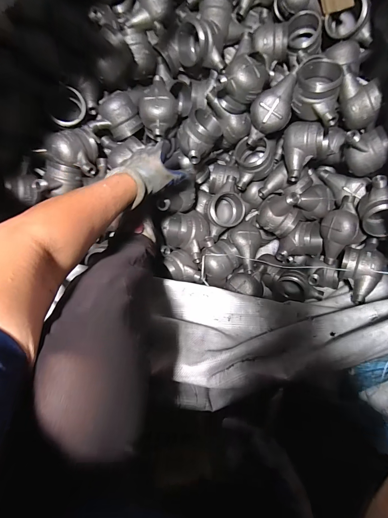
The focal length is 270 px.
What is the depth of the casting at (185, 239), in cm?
62.4
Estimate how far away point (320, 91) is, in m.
0.484
